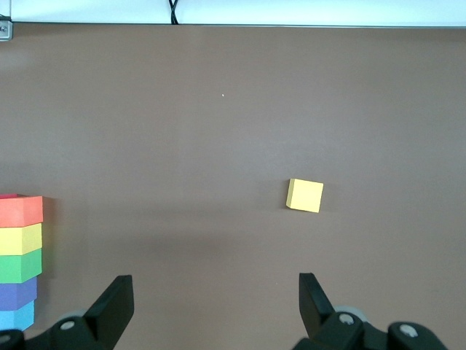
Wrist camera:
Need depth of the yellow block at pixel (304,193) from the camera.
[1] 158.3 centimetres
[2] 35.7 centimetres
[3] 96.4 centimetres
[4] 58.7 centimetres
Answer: 4
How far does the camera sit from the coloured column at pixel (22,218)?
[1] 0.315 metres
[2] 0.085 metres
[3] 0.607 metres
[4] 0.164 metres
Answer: 3
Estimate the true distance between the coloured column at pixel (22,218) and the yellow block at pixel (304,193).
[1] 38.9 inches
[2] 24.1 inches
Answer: 2
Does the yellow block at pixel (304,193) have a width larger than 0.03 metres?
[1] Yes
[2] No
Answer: 1
